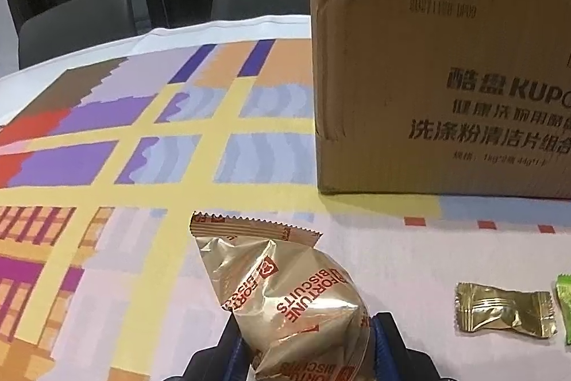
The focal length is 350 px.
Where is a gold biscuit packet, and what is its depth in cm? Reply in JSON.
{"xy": [300, 311], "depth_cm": 9.5}
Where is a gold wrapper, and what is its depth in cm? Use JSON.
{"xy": [482, 306], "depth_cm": 16.5}
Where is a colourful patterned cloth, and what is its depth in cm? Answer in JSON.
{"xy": [54, 277], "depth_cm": 19.0}
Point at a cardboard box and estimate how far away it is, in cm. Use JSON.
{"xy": [463, 72], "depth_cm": 15.4}
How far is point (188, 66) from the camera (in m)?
0.399
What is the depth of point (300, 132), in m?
0.280
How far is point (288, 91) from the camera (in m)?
0.330
